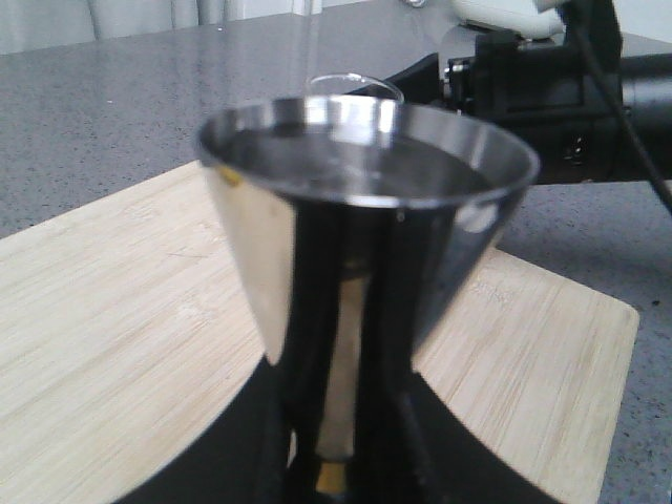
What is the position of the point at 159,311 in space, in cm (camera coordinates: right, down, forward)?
(-8.0, 3.6, 23.3)

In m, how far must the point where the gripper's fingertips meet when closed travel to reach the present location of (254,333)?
0.119

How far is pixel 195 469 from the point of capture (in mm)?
63

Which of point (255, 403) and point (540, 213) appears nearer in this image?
point (255, 403)

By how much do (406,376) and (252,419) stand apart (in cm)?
2.4

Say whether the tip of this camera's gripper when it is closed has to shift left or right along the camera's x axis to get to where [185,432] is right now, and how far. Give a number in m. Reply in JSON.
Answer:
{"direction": "left", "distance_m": 0.054}

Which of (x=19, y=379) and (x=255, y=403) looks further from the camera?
(x=19, y=379)

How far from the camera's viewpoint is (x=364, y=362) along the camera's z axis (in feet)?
0.243

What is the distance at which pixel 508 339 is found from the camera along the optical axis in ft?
0.805

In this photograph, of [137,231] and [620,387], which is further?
[137,231]

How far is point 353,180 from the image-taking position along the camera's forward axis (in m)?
0.112

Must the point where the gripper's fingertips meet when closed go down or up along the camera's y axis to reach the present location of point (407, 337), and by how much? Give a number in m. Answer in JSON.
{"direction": "up", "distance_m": 0.018}

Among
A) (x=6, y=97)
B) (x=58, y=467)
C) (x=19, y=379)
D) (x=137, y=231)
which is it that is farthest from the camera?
(x=6, y=97)

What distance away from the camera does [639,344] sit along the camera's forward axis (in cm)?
27.4

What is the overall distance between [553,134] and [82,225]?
0.784 ft

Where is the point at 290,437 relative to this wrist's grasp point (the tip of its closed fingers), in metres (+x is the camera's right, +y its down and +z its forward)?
(-0.006, -0.003, -0.041)

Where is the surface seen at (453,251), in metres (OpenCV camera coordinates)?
(0.015, 0.003, 0.066)

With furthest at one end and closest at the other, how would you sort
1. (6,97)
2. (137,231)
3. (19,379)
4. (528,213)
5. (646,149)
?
(6,97), (528,213), (137,231), (646,149), (19,379)

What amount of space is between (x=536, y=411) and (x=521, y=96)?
0.439ft

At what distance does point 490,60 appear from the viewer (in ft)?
0.763

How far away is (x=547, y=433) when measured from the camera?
0.205m

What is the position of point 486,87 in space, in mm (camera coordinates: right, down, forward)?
(68, -65, 235)

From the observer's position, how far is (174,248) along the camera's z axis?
0.892 feet

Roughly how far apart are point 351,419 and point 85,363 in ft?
0.531

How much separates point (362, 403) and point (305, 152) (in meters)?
0.053

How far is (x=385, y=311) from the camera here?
0.069 metres

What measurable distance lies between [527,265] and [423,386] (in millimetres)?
235
